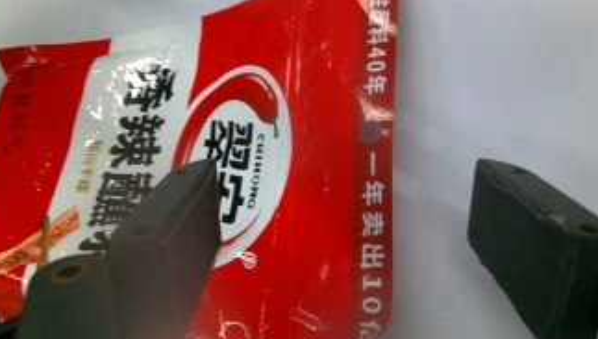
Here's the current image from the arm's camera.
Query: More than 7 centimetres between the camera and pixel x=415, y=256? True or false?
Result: True
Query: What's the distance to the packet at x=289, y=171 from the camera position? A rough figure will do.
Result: 14 centimetres
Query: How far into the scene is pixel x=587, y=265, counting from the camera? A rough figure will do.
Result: 6 centimetres
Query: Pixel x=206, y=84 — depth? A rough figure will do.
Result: 19 centimetres
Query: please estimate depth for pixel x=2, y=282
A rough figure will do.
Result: 18 centimetres
